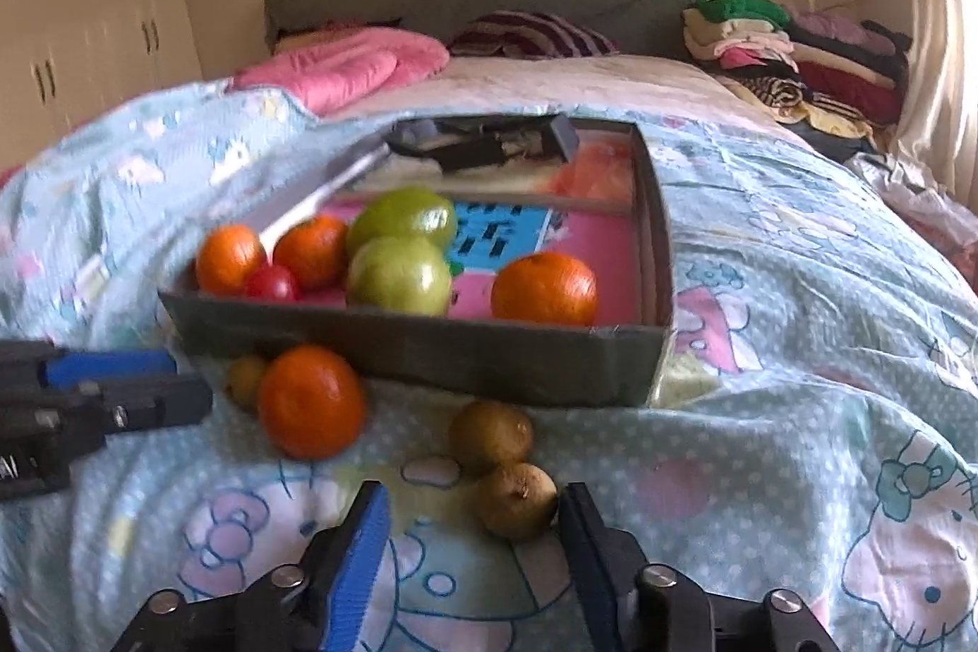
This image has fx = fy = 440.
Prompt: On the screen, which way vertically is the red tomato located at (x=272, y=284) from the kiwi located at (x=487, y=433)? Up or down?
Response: up

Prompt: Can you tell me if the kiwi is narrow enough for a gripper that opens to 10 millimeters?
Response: no

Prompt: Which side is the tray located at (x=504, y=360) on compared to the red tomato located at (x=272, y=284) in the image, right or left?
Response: right

